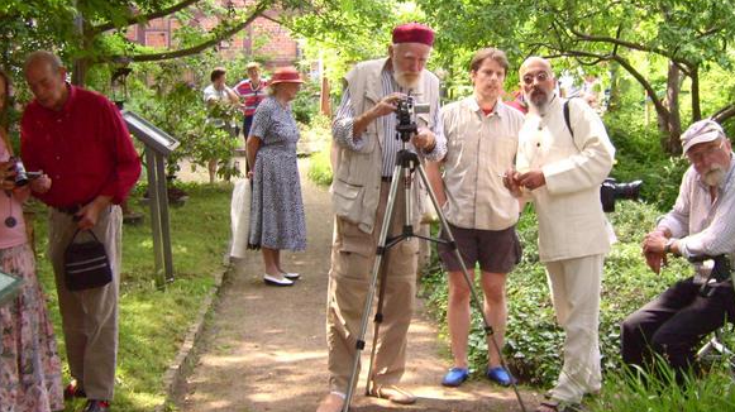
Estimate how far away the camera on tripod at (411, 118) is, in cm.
553.5
